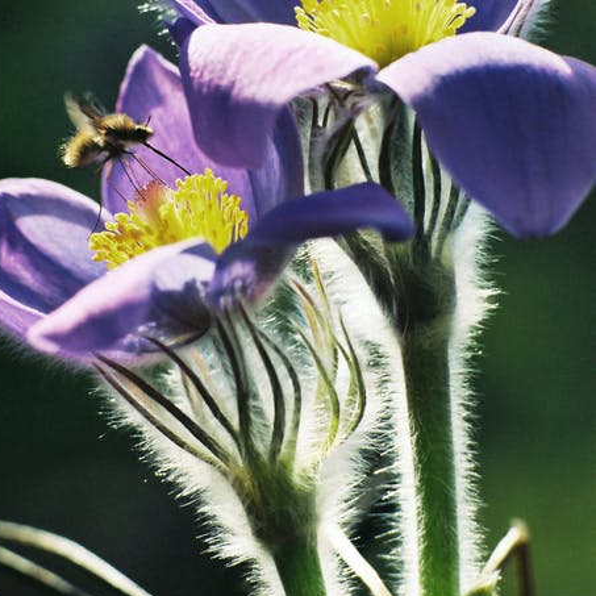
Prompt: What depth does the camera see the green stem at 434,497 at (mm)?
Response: ~221 mm

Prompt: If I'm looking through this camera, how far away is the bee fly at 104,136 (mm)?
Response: ~248 mm

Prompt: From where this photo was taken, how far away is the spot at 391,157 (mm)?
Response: ~224 mm

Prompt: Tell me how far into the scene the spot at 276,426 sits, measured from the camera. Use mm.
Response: ~218 mm

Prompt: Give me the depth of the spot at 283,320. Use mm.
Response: ~229 mm

